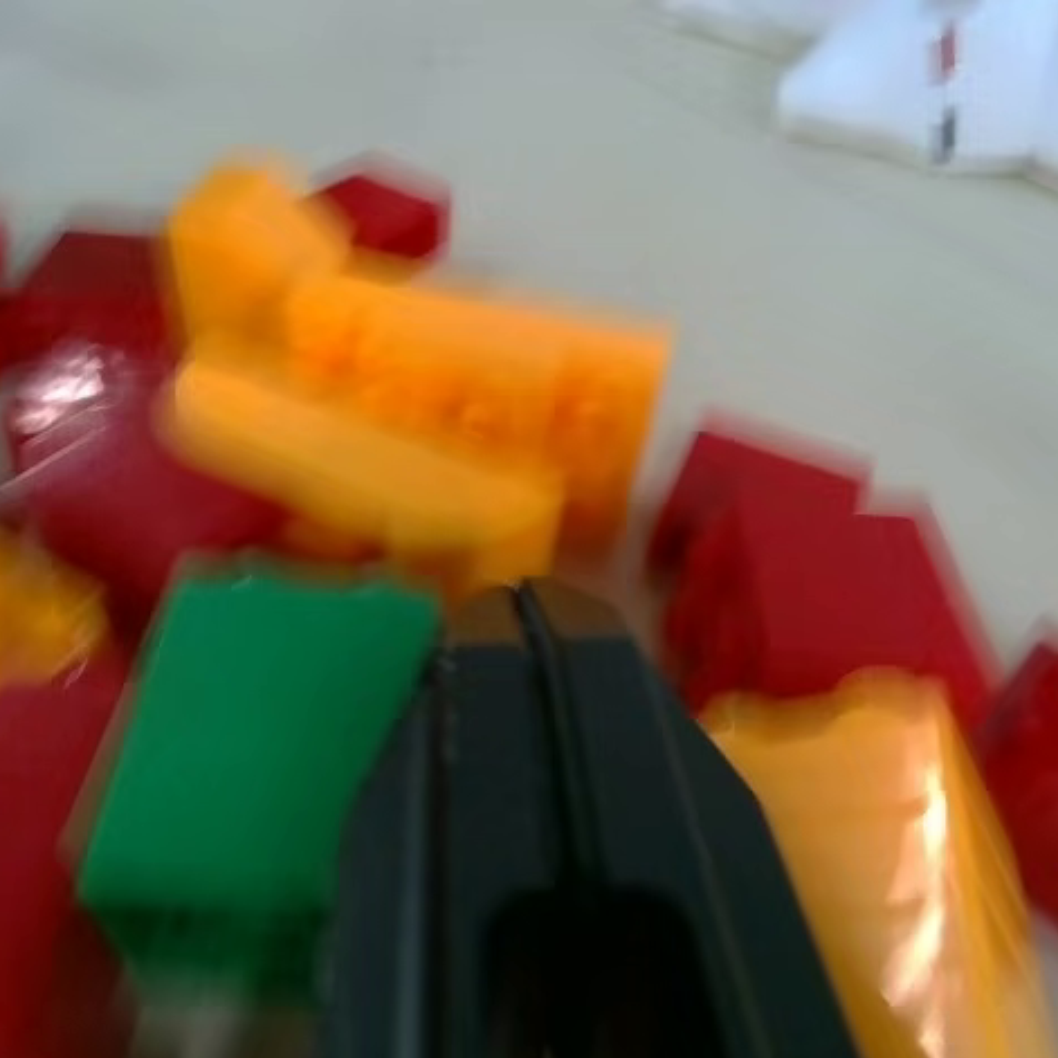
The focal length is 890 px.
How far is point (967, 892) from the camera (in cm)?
8.2
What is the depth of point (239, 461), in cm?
12.6
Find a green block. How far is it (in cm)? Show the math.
Position in the image: (275, 679)
Opposite edges: (174, 976), (312, 582)
Apparent size = √((312 − 174)² + (976 − 582)²) = 417 px
Real size ≈ 4.0 cm
Distance from the camera = focal length × real size ÷ apparent size = 890 × 4.0 ÷ 417 = 8.5 cm
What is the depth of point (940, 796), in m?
0.087
